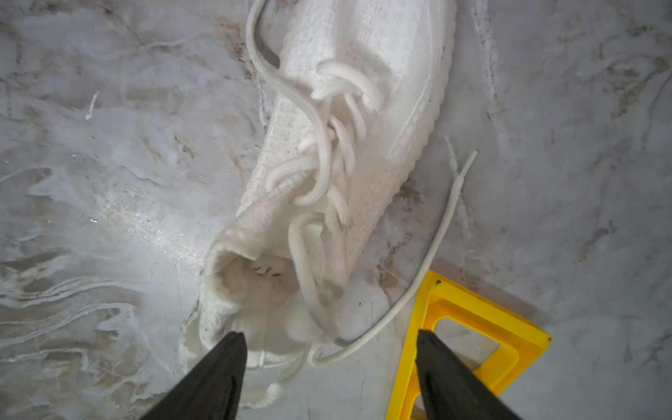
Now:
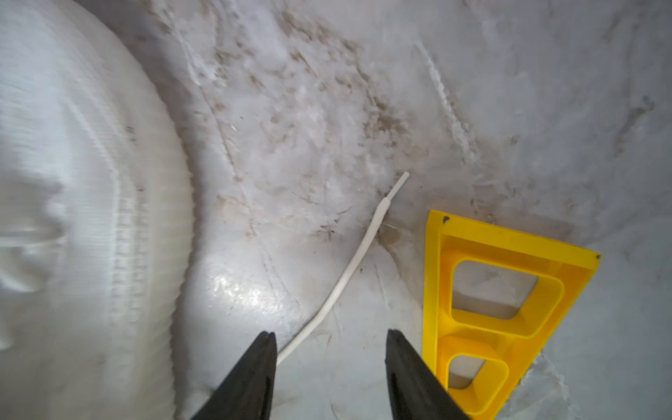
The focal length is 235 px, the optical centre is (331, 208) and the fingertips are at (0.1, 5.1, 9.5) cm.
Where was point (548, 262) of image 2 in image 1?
[510, 334]
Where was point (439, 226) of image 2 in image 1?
[432, 286]
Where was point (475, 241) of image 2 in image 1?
[457, 305]
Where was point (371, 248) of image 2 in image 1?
[372, 287]
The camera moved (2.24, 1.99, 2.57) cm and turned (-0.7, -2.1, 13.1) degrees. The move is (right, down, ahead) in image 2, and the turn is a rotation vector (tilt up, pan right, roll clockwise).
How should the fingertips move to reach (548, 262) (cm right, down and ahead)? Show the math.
Match in image 1: (510, 334)
Lens distortion: small, but non-square pixels can throw off triangulation
Depth: about 13.3 cm
Right of the camera: about 12.3 cm
Down from the camera: about 2.9 cm
From the fingertips = (right, down, depth) - fingertips = (12.3, 2.9, 13.3) - (0.1, 5.1, 9.5) = (12.2, -2.2, 3.8) cm
Is that point where the fingertips would close? no
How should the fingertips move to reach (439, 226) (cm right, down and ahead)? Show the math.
Match in image 1: (432, 286)
Lens distortion: small, but non-square pixels can throw off triangulation
Depth: about 12.5 cm
Right of the camera = (x - centre x) * depth / focal length = (439 - 331) * 12.5 / 235 = 5.7 cm
Down from the camera = (y - centre y) * depth / focal length = (226 - 208) * 12.5 / 235 = 1.0 cm
From the fingertips = (right, down, depth) - fingertips = (5.7, 1.0, 12.5) - (0.1, 5.1, 9.5) = (5.6, -4.1, 3.0) cm
Is that point where the fingertips would close? no
